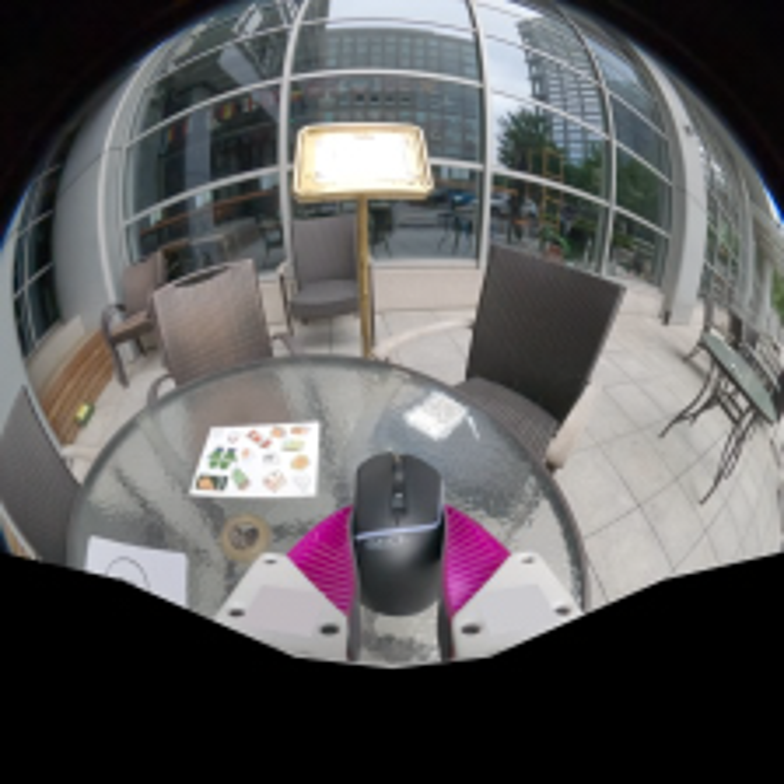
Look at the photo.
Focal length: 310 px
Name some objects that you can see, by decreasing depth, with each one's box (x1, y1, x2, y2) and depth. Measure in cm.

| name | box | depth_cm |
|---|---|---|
| brown wicker chair | [280, 214, 357, 332] | 223.8 |
| brown wicker chair | [147, 259, 294, 402] | 111.5 |
| brown wicker chair | [374, 245, 623, 469] | 95.1 |
| white paper sheet | [315, 130, 416, 186] | 75.4 |
| gold sign stand | [294, 122, 434, 357] | 75.0 |
| white paper sheet | [406, 392, 466, 441] | 53.9 |
| white paper sheet | [189, 420, 318, 497] | 45.1 |
| tape roll | [220, 514, 273, 564] | 34.0 |

